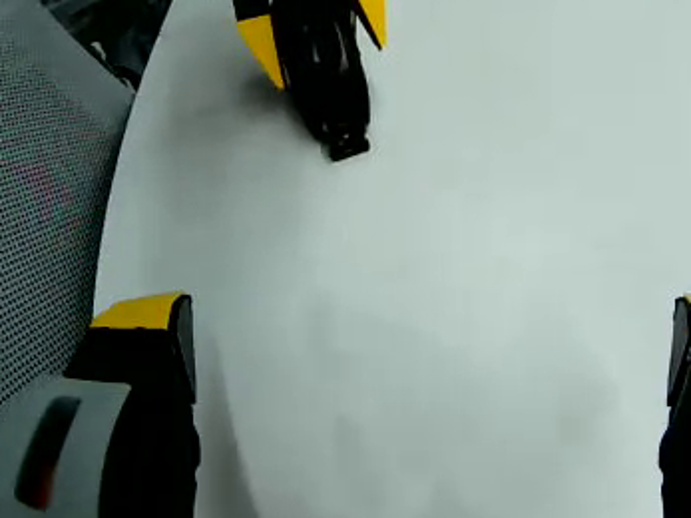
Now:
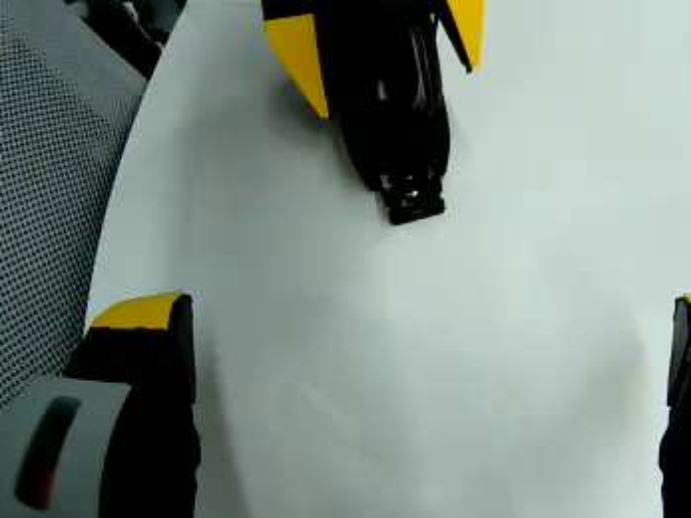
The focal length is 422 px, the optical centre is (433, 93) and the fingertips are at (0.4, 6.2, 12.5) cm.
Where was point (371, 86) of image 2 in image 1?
[308, 51]
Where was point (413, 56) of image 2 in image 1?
[337, 39]
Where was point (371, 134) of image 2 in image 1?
[316, 94]
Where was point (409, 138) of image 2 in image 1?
[339, 97]
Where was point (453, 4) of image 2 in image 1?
[363, 2]
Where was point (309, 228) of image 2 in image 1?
[275, 175]
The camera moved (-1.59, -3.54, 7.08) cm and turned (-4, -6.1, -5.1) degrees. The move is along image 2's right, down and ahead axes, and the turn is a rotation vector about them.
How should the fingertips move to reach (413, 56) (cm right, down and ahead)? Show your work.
Match in image 1: (337, 39)
Lens distortion: small
With the camera's turn undone = (337, 39) rotated by (4, 6.1, 5.1) degrees = (389, 4)
Disparity in y = 4 - 56 = -52 px
Pixels from centre = 4 - 93 = -89 px
Depth = (focal length · move down - pixels from centre · move ahead) / disparity = (422 · (-3.54) - (-89) · 7.08) / (-52) = (-1493.88 - (-630.12)) / (-52) = -863.76 / (-52) = 16.6 cm
Right of the camera = (x - centre x) · depth / focal length = (413 - 433) · 16.6 / 422 = -0.8 cm
Down from the camera = (y - centre y) · depth / focal length = (56 - 93) · 16.6 / 422 = -1.5 cm
Offset = (right, down, depth) - fingertips = (-0.8, -1.5, 16.6) - (0.4, 6.2, 12.5) = (-1.2, -7.7, 4.1) cm
Would closing now pinch that exact spot? no
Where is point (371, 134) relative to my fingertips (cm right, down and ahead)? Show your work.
Match in image 1: (316, 94)
Lens distortion: small
With the camera's turn undone = (316, 94) rotated by (4, 6.1, 5.1) degrees = (365, 57)
Disparity in y = 57 - 134 = -77 px
Pixels from centre = 57 - 93 = -36 px
Depth = (focal length · move down - pixels from centre · move ahead) / disparity = (422 · (-3.54) - (-36) · 7.08) / (-77) = (-1493.88 - (-254.88)) / (-77) = -1239 / (-77) = 16.1 cm
Right of the camera = (x - centre x) · depth / focal length = (371 - 433) · 16.1 / 422 = -2.4 cm
Down from the camera = (y - centre y) · depth / focal length = (134 - 93) · 16.1 / 422 = 1.6 cm
Offset = (right, down, depth) - fingertips = (-2.4, 1.6, 16.1) - (0.4, 6.2, 12.5) = (-2.8, -4.6, 3.6) cm
Would closing now pinch that exact spot? no
